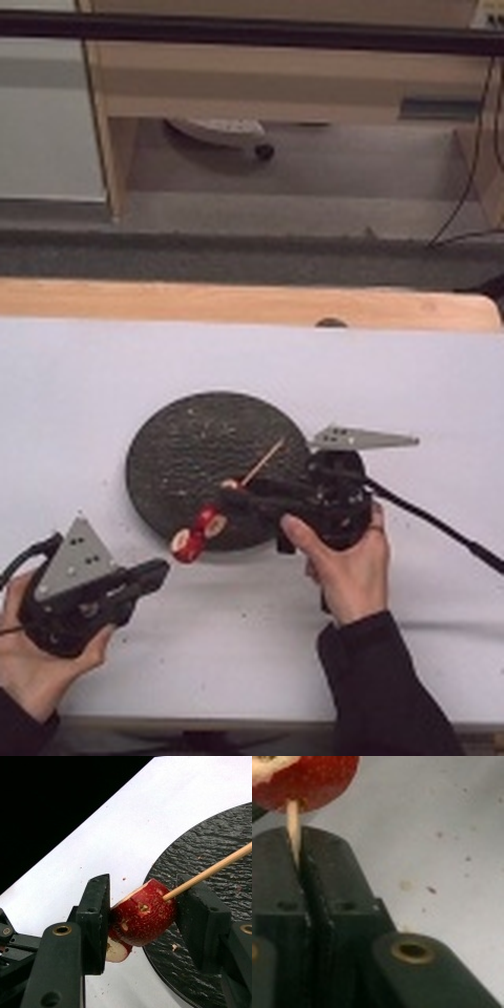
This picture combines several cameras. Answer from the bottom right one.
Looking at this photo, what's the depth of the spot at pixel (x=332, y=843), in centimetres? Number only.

10.1

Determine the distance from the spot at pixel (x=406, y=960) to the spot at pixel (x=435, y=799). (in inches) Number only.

6.6

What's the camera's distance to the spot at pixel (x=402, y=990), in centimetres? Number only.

6.7

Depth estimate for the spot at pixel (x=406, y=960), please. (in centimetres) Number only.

7.3

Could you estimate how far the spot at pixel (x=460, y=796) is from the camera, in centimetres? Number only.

23.9

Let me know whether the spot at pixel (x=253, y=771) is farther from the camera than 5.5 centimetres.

Yes.

